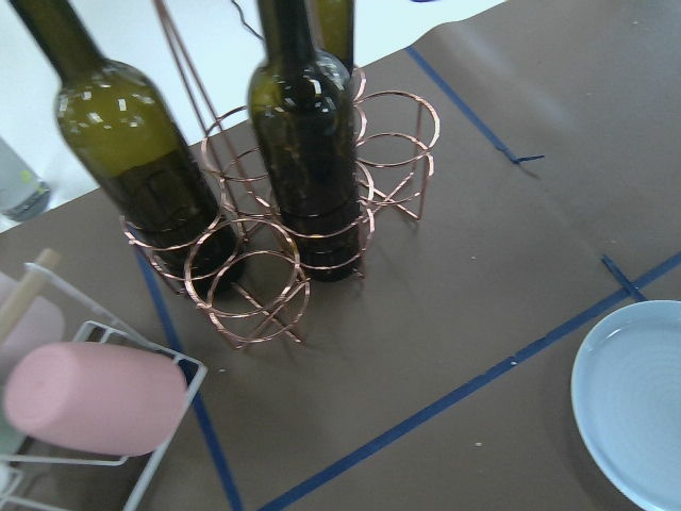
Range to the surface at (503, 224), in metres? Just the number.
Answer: 0.510
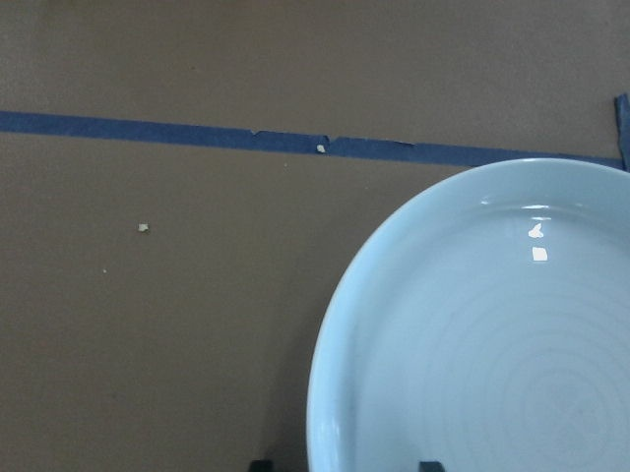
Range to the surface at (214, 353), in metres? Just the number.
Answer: 0.164
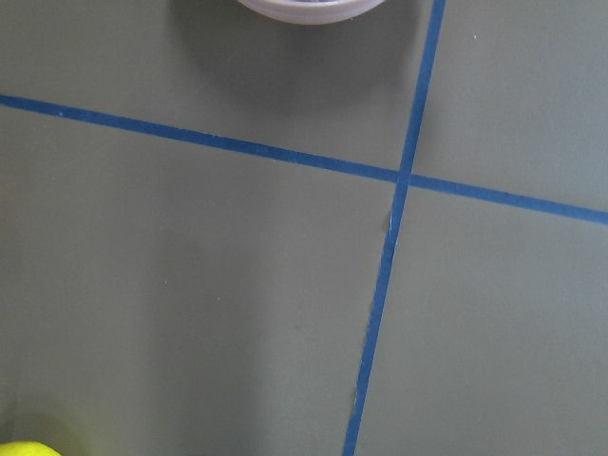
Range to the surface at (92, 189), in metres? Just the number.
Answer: 0.365
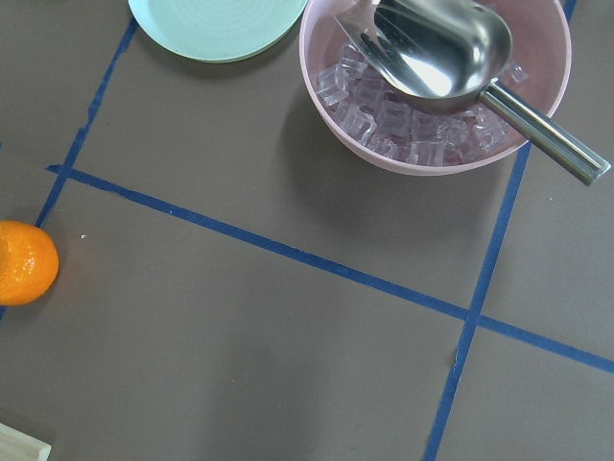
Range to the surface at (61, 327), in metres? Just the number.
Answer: 0.403
